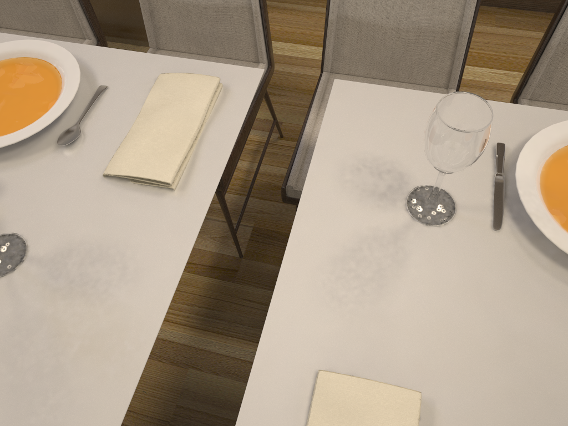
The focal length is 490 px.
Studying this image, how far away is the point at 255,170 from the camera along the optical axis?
5.51 ft

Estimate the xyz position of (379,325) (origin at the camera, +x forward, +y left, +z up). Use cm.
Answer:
(72, -14, -20)

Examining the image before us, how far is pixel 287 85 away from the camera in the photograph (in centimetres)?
210

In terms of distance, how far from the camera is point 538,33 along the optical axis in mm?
2204

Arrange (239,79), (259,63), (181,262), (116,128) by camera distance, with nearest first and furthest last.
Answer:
(181,262) → (116,128) → (239,79) → (259,63)

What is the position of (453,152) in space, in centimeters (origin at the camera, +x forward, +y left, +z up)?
(66, -23, 5)

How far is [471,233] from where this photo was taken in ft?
2.63

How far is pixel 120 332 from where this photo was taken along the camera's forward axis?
0.74 meters

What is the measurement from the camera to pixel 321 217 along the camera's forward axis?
2.74 ft

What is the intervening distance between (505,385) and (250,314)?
3.16 feet

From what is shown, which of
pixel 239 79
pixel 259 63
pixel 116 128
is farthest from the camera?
pixel 259 63

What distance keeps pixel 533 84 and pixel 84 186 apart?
3.76ft

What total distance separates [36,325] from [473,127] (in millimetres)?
719

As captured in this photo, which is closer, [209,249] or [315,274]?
[315,274]

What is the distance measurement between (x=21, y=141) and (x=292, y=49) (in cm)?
149

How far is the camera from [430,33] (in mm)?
1289

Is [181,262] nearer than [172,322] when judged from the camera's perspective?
Yes

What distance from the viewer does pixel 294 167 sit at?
1.24m

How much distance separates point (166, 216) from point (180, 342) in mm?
776

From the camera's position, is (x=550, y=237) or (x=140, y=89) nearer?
(x=550, y=237)

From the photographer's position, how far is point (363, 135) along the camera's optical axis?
3.06 ft

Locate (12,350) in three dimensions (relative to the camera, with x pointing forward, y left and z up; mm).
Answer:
(732, 404, -236)

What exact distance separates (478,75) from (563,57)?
33.2 inches
